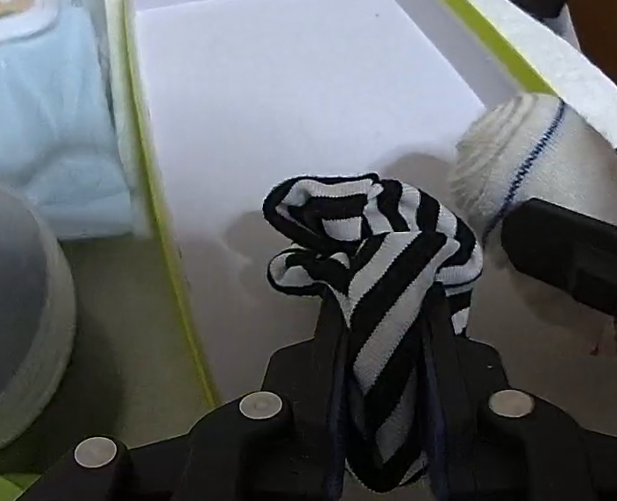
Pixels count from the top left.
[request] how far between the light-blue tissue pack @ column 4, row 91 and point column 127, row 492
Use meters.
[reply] Approx. 0.120m.
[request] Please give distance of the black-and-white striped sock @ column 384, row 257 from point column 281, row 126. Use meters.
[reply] Approx. 0.120m.
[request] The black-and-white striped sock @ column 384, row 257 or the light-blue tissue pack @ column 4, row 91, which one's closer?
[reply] The black-and-white striped sock.
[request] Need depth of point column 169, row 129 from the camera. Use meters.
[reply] Approx. 0.210m.
